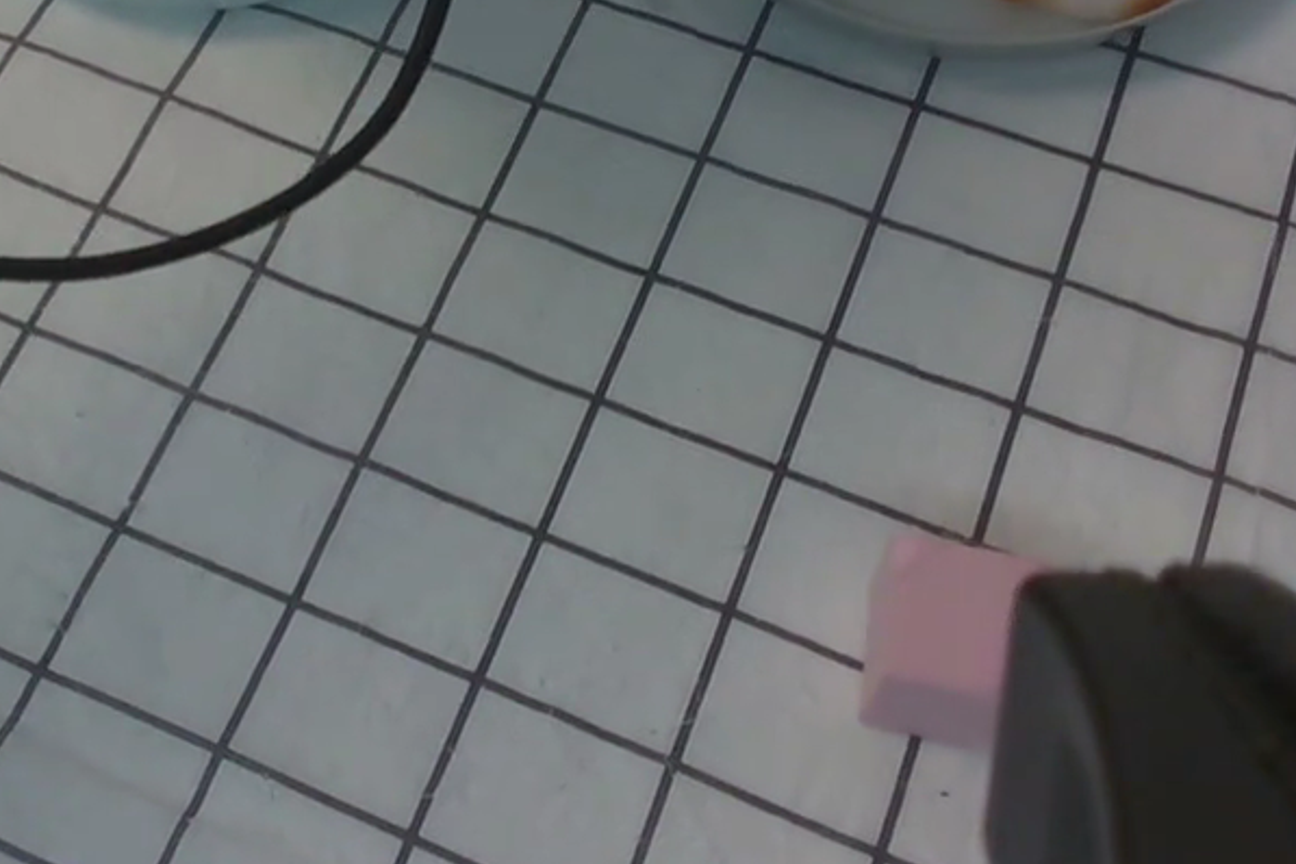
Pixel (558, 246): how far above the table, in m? Its height is 0.000 metres.
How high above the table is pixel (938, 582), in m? It's 0.037 metres up.
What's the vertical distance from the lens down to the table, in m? The camera is at 0.453 metres.
